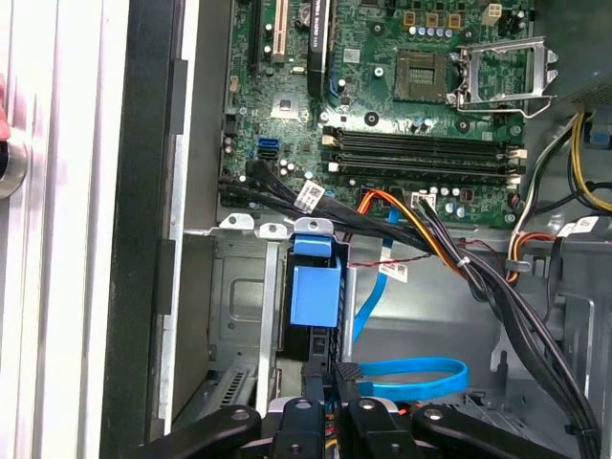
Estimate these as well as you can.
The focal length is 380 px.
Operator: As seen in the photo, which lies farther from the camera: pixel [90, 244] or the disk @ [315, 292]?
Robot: Pixel [90, 244]
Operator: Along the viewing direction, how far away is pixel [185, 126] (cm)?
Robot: 16.0 centimeters
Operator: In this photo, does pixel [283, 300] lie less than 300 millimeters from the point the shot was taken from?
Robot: Yes
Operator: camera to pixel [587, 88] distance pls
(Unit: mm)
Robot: 253 millimeters
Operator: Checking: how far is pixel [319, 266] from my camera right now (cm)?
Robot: 17.3 centimeters
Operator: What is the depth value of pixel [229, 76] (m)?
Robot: 0.309 meters
